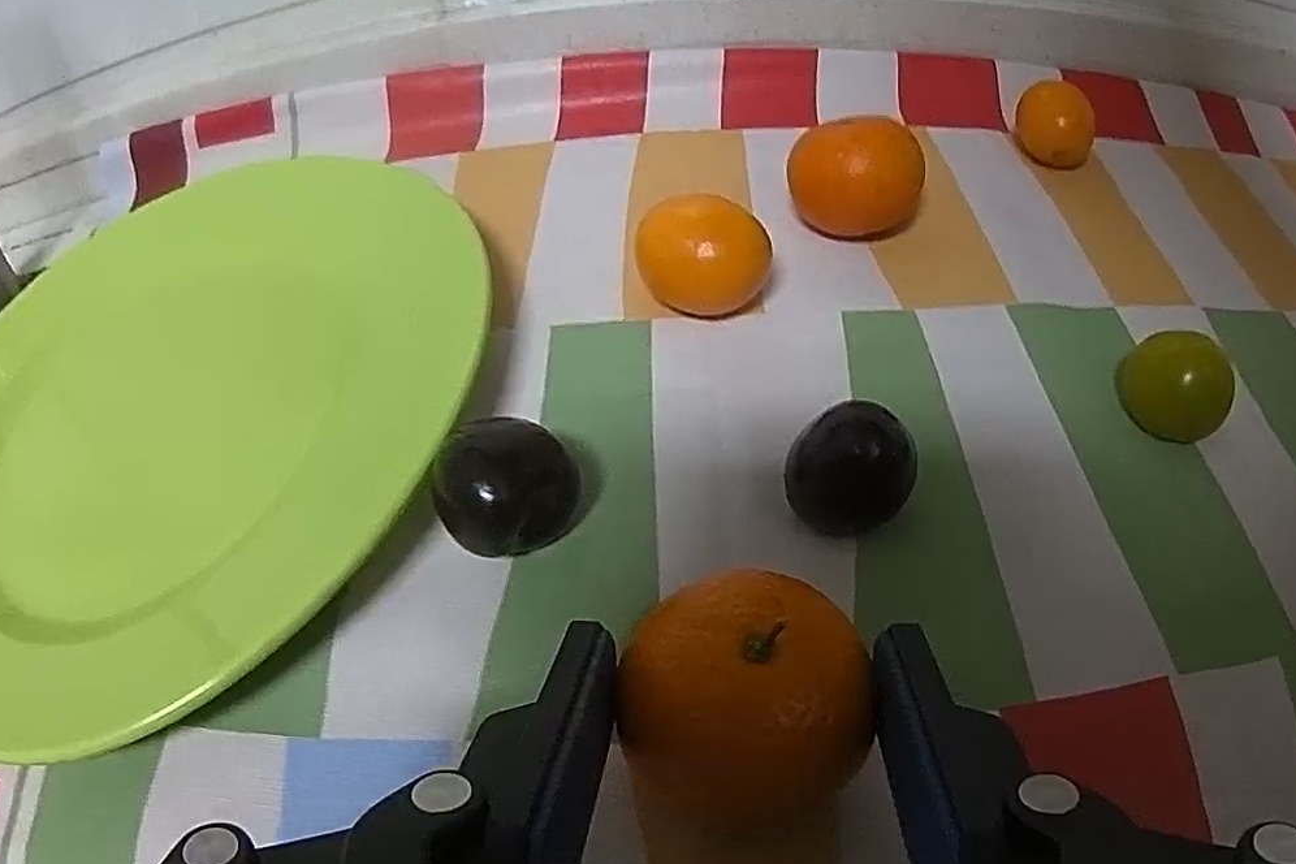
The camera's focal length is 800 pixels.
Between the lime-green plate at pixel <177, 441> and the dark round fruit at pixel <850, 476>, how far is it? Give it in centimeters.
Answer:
Roughly 17.7 cm.
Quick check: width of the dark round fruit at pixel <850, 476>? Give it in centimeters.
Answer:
Around 2.8 cm, I'd say.
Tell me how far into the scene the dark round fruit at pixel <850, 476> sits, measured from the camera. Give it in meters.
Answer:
It's 0.155 m away.
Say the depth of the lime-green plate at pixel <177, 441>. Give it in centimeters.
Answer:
Roughly 17.9 cm from the viewpoint.
